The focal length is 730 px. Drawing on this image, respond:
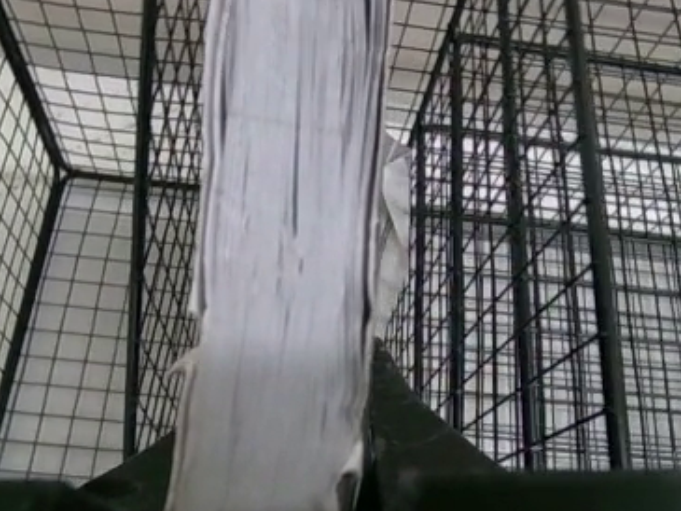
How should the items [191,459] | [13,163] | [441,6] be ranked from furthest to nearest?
[13,163] > [441,6] > [191,459]

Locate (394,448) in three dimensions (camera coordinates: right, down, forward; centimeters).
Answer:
(0.6, 2.3, 8.6)

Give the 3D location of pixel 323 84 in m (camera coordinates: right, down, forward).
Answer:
(-0.002, -0.017, 0.073)

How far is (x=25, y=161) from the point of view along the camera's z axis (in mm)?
412

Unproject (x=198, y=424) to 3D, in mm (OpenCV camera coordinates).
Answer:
(-13, 15, 66)

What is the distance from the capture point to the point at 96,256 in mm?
395

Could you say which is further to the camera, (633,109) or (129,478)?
(633,109)

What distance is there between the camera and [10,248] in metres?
0.39

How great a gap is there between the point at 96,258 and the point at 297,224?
34.7cm

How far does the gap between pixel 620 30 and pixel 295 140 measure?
1.142ft

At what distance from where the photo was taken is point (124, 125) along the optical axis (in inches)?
17.16

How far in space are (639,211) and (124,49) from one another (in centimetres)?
31.6

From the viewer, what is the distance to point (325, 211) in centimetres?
7.2

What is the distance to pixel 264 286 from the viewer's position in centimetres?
7.0

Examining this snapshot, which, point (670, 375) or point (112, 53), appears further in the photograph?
point (112, 53)

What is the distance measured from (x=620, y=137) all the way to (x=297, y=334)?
1.397 ft

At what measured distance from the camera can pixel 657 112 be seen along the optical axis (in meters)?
0.42

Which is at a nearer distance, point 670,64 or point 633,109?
point 670,64

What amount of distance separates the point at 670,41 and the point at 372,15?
35.1 centimetres

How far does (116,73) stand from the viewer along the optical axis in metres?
0.45

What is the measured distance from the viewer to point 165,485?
0.243 feet

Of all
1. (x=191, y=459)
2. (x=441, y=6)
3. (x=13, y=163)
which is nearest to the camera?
(x=191, y=459)
